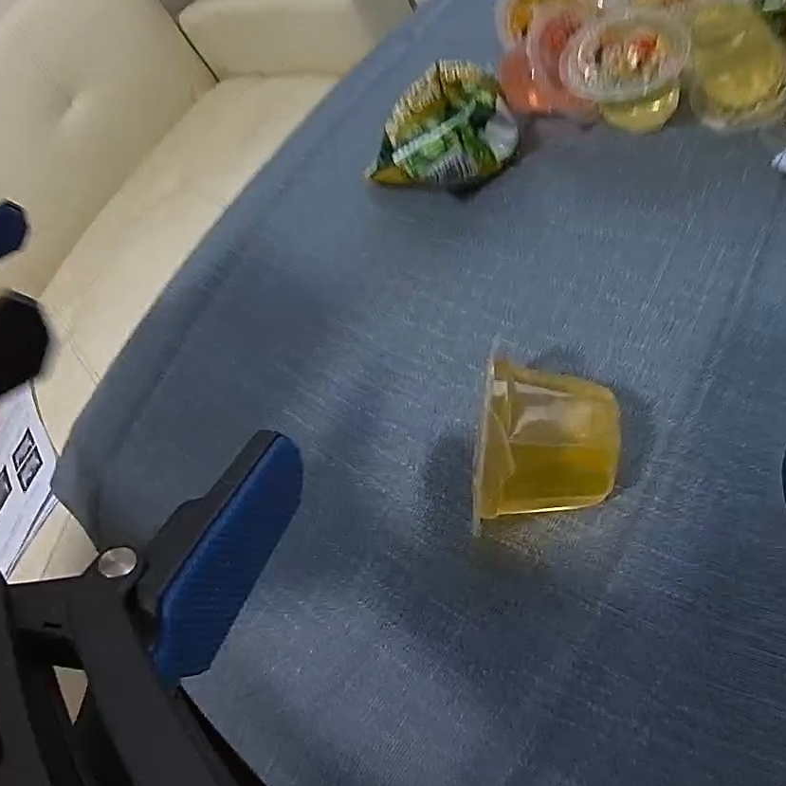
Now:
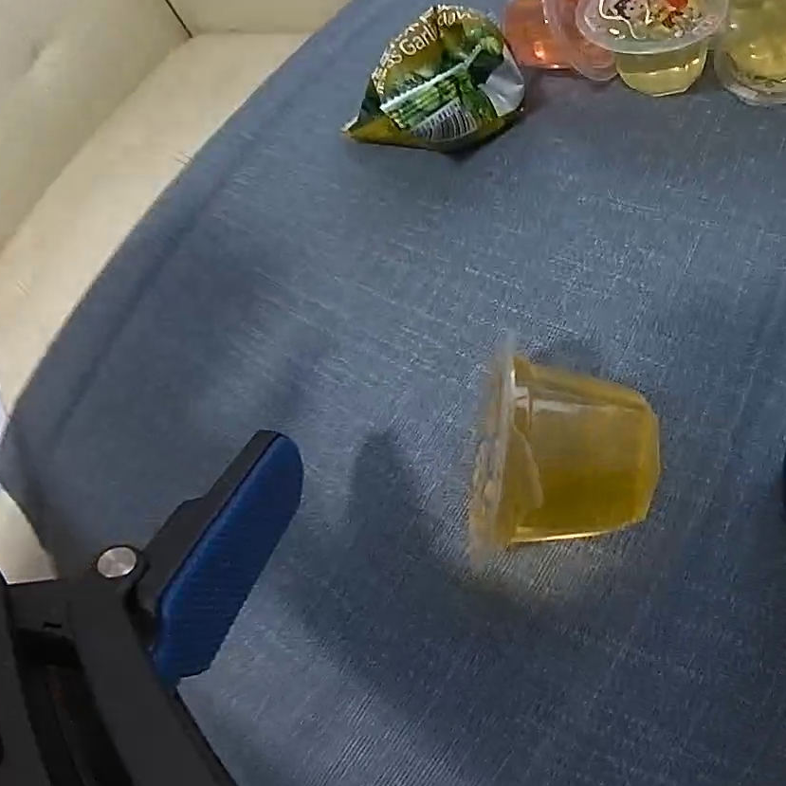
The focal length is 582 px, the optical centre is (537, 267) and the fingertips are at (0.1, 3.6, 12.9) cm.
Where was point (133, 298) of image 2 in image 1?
[182, 328]
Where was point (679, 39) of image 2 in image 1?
[648, 82]
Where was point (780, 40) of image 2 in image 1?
[745, 72]
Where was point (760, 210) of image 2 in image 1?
[724, 229]
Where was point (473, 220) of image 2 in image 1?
[477, 251]
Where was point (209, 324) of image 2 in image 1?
[250, 347]
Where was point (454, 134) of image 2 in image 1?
[458, 177]
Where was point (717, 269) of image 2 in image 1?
[684, 283]
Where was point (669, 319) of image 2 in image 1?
[642, 328]
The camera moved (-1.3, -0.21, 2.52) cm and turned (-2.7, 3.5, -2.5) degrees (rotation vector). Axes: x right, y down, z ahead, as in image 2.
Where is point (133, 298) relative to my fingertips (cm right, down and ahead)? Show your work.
Same point in image 1: (182, 328)
Lens distortion: too large to triangulate
Depth ~ 18.3 cm
Right of the camera ~ -15.4 cm
Down from the camera ~ 1.2 cm
Offset = (right, down, depth) - fingertips = (-15.4, 1.2, 18.3) - (0.1, 3.6, 12.9) = (-15.5, -2.4, 5.4) cm
Between the fingers? no
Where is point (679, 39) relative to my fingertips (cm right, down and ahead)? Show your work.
Same point in image 1: (648, 82)
Lens distortion: too large to triangulate
Depth ~ 15.3 cm
Right of the camera ~ 4.0 cm
Down from the camera ~ -6.5 cm
Offset = (right, down, depth) - fingertips = (4.0, -6.5, 15.3) - (0.1, 3.6, 12.9) = (3.9, -10.1, 2.4) cm
Between the fingers? no
